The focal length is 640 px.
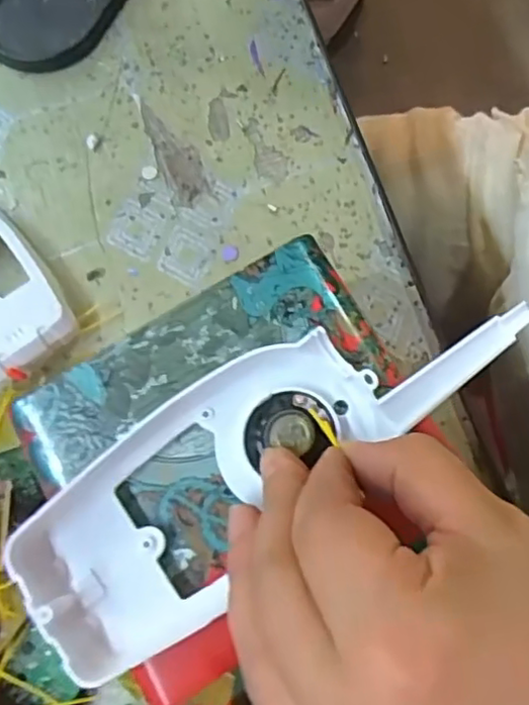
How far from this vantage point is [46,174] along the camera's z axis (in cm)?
34.2

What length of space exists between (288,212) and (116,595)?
19.1 centimetres

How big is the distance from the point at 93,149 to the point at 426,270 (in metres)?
0.24

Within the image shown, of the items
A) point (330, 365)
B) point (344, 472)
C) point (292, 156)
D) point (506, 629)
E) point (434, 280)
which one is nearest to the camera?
point (506, 629)

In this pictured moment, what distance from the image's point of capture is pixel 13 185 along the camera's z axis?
342mm

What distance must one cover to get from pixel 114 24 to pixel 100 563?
285 millimetres

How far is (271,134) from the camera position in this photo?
0.33 metres

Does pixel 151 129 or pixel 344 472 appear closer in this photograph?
pixel 344 472

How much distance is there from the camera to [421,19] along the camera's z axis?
104.7cm

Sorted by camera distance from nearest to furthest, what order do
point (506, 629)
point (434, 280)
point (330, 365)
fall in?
1. point (506, 629)
2. point (330, 365)
3. point (434, 280)

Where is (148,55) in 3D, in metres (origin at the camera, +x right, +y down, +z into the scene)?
(-0.062, -0.164, 0.346)

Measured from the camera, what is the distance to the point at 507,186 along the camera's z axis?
1.375 feet

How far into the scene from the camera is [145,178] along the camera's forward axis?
1.095 feet

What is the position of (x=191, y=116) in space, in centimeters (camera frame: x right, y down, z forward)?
(-3.7, -12.6, 33.5)

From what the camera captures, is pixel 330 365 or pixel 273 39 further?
pixel 273 39

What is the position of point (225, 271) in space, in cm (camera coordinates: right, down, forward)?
(-1.8, -4.2, 32.0)

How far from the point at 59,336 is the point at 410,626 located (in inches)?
9.00

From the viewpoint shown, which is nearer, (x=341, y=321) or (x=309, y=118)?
(x=341, y=321)

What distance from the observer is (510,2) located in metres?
1.04

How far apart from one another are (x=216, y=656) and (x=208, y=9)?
317mm

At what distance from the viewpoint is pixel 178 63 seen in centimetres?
34.2

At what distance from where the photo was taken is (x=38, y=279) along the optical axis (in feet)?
1.03

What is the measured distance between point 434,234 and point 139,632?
333 millimetres
